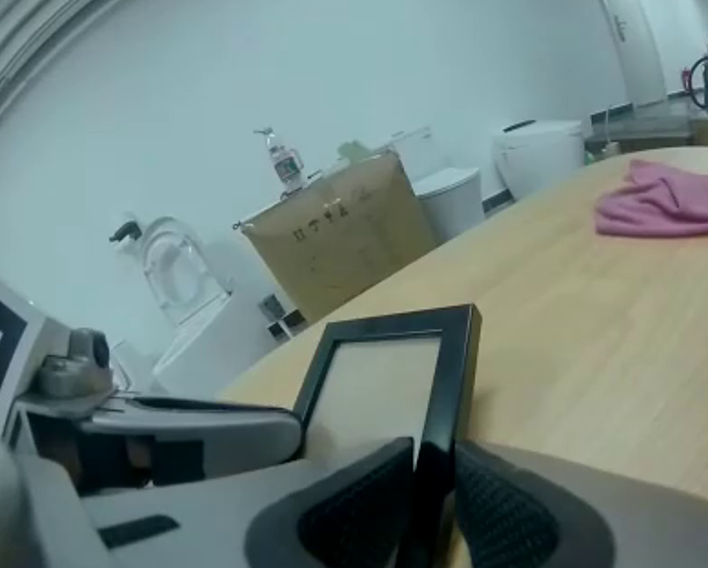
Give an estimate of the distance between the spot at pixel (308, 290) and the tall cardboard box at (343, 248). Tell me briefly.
Approximately 0.180 m.
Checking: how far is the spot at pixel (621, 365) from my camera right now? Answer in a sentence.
That's 0.095 m.
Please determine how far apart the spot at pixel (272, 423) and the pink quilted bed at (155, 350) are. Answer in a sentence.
I can't answer that: there isn't a pink quilted bed in the photo.
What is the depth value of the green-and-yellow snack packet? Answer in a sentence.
I can't see the green-and-yellow snack packet here.
